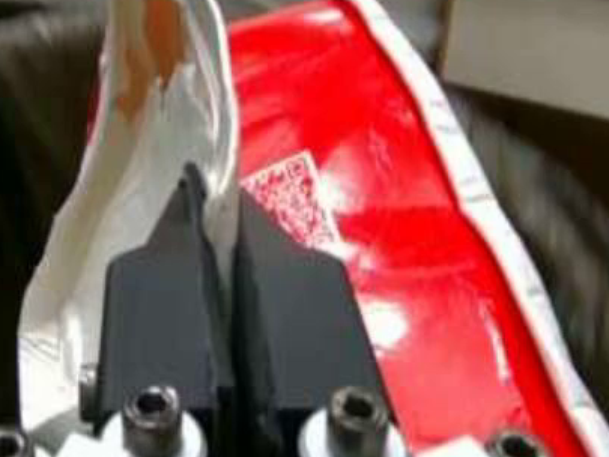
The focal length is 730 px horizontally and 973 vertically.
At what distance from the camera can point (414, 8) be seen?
4.257 ft

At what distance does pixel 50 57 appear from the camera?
0.212 m

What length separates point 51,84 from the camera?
0.214 metres

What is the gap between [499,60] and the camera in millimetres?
1276
